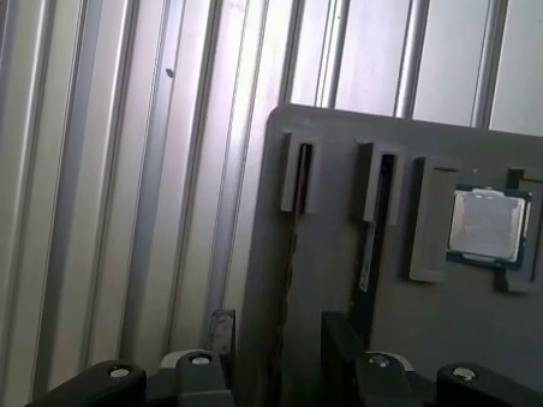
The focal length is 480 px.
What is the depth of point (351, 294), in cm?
22.7
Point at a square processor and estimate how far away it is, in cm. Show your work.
Location: (489, 222)
Edge pixels: (484, 266), (493, 188)
Apparent size = √((493 − 484)² + (266 − 188)²) = 79 px
Real size ≈ 3.7 cm
Depth = focal length × real size ÷ apparent size = 480 × 3.7 ÷ 79 = 22.5 cm
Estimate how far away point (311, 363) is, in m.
0.228
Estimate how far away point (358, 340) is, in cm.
13.1
